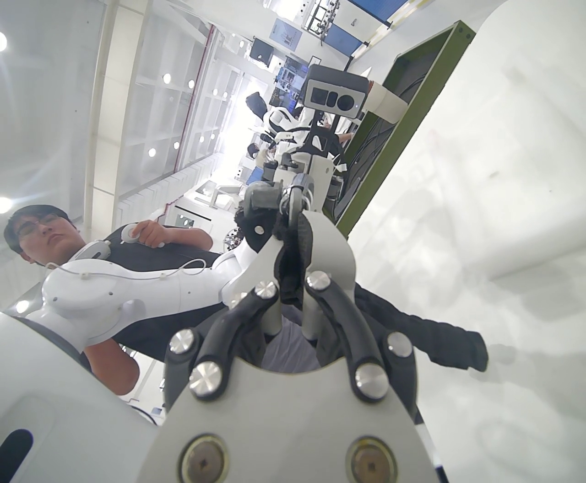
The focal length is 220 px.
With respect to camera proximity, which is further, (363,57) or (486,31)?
(363,57)

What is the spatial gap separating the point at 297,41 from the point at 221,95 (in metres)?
2.669

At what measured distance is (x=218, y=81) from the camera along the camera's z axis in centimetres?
618.1

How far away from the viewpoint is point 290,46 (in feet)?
15.999

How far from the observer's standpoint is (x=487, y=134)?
0.297 m

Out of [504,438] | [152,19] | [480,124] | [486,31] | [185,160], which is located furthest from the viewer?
[185,160]

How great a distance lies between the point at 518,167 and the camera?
0.240 m

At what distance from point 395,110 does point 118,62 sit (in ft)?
16.810

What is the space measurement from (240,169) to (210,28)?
12.067 feet

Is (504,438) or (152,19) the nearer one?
(504,438)

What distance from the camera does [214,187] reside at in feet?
22.425

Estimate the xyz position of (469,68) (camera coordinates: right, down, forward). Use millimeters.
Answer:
(337, -308, 385)

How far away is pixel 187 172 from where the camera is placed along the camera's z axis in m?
6.510

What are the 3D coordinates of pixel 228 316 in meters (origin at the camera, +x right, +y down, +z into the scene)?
(-0.022, 0.030, 0.077)

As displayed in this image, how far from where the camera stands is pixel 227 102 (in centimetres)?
642.7

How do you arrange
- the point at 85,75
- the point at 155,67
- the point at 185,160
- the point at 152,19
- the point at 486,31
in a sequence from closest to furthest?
the point at 486,31, the point at 85,75, the point at 152,19, the point at 155,67, the point at 185,160

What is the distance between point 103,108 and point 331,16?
16.242 ft

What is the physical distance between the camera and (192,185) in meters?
6.741

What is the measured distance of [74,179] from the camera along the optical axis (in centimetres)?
408.5

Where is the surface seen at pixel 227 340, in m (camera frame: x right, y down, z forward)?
(-0.020, 0.035, 0.068)

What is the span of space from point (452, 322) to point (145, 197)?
667.7 centimetres

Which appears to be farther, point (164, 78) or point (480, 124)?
point (164, 78)

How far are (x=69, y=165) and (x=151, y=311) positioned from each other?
17.853ft
